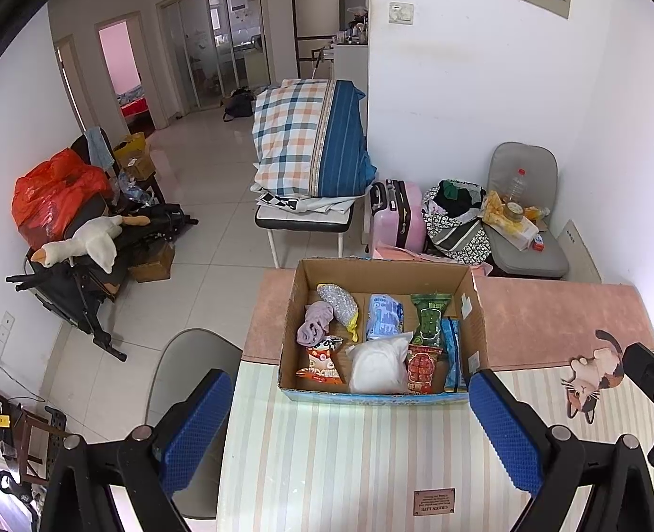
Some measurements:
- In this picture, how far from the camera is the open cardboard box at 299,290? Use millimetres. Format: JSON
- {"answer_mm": 561}
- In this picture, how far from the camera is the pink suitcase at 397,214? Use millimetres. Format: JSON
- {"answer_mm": 1157}
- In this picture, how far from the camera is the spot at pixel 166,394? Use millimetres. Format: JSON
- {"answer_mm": 403}
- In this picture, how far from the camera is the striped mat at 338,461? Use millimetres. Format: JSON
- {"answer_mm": 421}
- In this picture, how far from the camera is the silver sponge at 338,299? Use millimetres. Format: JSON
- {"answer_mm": 578}
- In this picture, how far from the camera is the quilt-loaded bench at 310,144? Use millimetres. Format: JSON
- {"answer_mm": 1165}
